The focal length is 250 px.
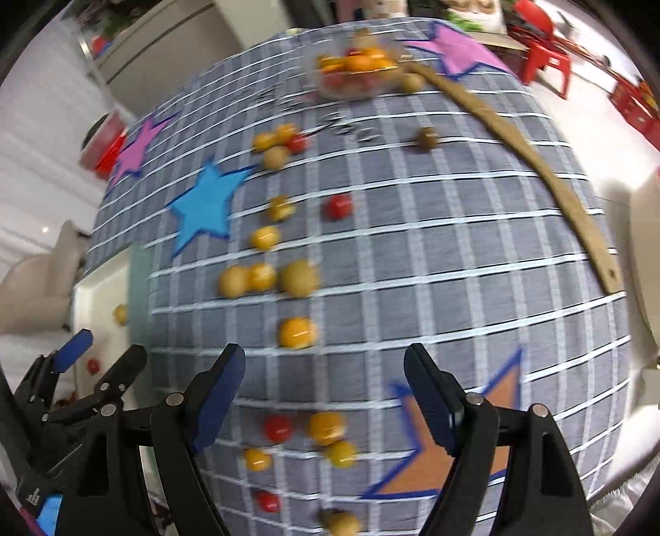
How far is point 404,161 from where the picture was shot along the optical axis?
0.649 feet

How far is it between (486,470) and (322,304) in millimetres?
157

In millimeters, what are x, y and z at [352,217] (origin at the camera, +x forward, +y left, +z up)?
(198, -22, 51)

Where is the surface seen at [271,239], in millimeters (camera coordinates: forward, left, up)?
(198, 42, 33)

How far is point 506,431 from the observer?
0.178ft

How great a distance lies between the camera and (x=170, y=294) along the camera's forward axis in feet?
0.764

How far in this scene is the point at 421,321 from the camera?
166 mm

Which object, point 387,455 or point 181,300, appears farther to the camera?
point 181,300

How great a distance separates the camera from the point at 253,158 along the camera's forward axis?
9.65 inches

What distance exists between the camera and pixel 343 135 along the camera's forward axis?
221mm

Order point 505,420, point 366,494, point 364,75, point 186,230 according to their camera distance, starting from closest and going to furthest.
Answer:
1. point 505,420
2. point 366,494
3. point 364,75
4. point 186,230

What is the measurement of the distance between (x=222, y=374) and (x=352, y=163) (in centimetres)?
19.8

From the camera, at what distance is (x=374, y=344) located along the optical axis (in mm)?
171

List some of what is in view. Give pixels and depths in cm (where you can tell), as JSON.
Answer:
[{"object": "small red fruit", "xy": [92, 365]}, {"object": "checked cloth", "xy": [413, 256], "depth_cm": 17.8}]

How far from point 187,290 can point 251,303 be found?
0.262 ft

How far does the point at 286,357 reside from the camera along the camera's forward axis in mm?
185

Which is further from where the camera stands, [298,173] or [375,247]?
[298,173]

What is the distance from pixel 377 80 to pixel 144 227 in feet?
1.093
